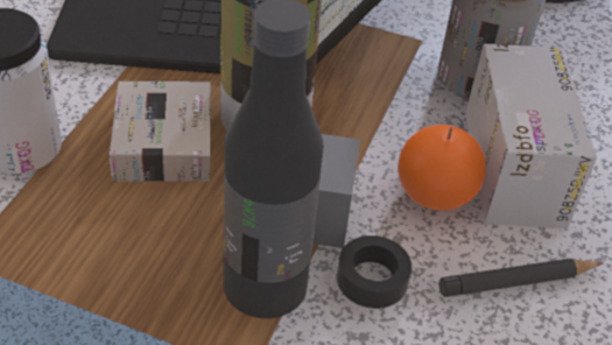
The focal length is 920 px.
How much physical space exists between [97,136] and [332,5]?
0.777ft

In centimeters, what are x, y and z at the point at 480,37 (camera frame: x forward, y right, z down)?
(75.9, 14.2, -11.0)

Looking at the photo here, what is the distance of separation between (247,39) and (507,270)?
252mm

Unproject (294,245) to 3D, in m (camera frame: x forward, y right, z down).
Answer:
(0.582, -0.007, 0.046)

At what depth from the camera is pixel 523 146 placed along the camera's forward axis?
0.659 metres

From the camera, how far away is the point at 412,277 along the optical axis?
66.5 centimetres

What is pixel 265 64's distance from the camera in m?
0.496

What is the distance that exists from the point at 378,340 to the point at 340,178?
0.115m

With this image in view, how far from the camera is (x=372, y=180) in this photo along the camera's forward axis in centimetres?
73.3

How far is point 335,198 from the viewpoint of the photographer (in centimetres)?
64.4

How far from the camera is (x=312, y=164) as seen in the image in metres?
0.541

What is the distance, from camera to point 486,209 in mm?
703

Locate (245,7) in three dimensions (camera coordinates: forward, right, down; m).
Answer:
(0.661, -0.044, -0.119)

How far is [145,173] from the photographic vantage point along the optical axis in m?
0.707

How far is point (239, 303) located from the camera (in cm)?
62.6
